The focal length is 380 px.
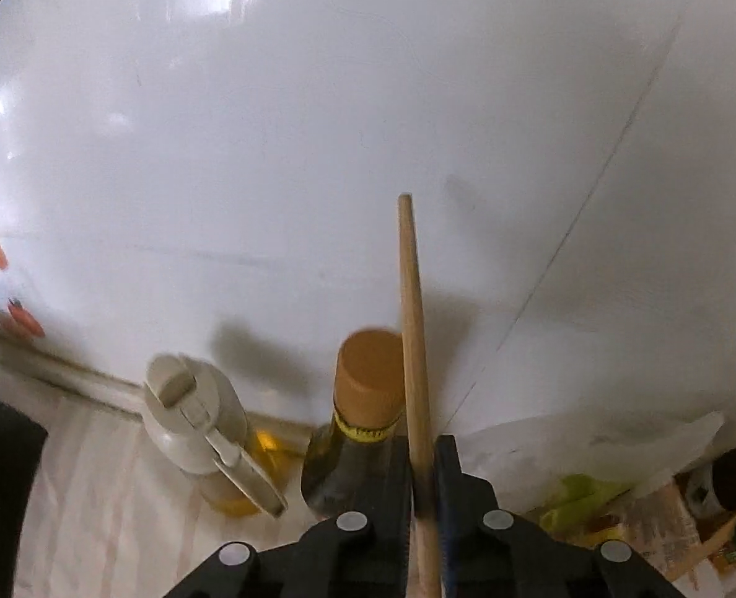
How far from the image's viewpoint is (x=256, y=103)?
12.8 centimetres

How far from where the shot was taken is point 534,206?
0.457 feet

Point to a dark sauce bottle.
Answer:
(355,435)

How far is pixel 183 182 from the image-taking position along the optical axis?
15.8 cm

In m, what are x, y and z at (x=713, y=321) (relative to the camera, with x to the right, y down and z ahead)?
(0.200, 0.005, 0.152)

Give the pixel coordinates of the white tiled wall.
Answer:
(355, 142)

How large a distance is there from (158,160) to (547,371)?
24.6cm

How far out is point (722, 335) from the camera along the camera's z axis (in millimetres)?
156

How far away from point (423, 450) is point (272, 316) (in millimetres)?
141

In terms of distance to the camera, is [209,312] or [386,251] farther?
[209,312]

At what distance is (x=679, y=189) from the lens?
0.112 meters

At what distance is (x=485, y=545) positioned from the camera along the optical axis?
2.55 inches

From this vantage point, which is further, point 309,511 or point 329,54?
point 309,511

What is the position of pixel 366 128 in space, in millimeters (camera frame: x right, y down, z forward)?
(-2, -64, 131)

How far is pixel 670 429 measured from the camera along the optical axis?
0.213 meters

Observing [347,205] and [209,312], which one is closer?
[347,205]

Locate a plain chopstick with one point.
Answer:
(415, 360)

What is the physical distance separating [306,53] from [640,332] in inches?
8.41

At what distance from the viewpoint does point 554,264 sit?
6.16 inches

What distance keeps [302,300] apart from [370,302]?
0.038m

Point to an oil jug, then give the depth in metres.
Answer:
(200, 422), 0.192 metres
